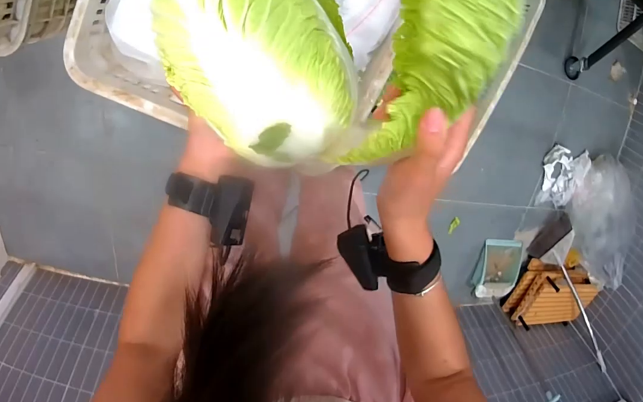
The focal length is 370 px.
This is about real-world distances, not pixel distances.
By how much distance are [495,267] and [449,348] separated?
5.348 feet

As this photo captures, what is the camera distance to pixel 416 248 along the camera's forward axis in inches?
12.11

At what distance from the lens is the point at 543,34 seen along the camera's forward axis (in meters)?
1.218

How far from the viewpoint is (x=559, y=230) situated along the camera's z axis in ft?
5.119

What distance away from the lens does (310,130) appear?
26.7cm

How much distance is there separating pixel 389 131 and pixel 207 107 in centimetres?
14.1

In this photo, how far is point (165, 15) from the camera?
23.6 cm

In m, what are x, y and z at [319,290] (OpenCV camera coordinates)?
(-0.001, 0.131, 0.529)

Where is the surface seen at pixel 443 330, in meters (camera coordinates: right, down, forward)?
(0.125, 0.133, 0.346)

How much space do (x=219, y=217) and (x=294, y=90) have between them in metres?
0.162

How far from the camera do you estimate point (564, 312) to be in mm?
1757

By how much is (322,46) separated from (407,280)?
21.1 centimetres

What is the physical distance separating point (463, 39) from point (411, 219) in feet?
0.508

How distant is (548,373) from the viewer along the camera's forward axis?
1.462 metres

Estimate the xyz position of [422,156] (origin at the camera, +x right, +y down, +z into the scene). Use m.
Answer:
(0.069, -0.029, 0.242)

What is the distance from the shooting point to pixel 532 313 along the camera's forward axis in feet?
5.775

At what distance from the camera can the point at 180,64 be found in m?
0.251
